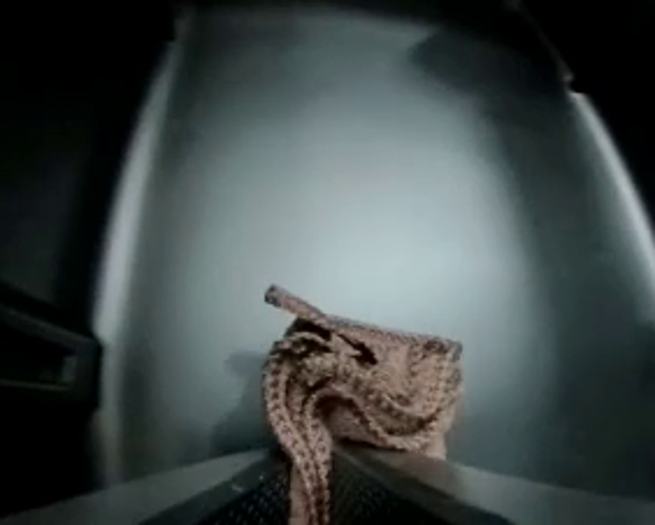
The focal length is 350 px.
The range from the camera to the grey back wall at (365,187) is seven inches.
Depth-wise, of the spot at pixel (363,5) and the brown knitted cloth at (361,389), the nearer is the brown knitted cloth at (361,389).
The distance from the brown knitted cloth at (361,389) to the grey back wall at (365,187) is four inches.
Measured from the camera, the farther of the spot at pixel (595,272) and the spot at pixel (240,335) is the spot at pixel (595,272).
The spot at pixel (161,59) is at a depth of seven inches.
